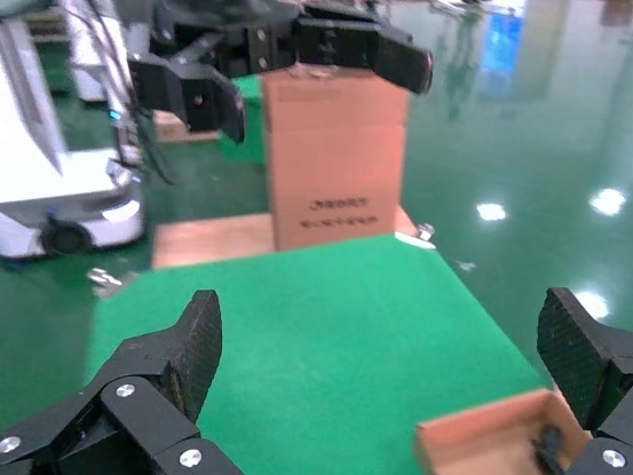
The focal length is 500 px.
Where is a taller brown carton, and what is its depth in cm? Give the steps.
Location: (339, 113)
Endpoints: (267, 161), (403, 152)
Span in the image = sqrt((403 - 267)**2 + (161 - 152)**2) = 136 px
Physical span ~ 37.6 cm
Depth = focal length * physical span / span in the image = 500 * 37.6 / 136 = 138.2 cm
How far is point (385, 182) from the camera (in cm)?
144.7
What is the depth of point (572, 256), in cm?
186.6
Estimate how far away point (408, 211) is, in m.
2.139
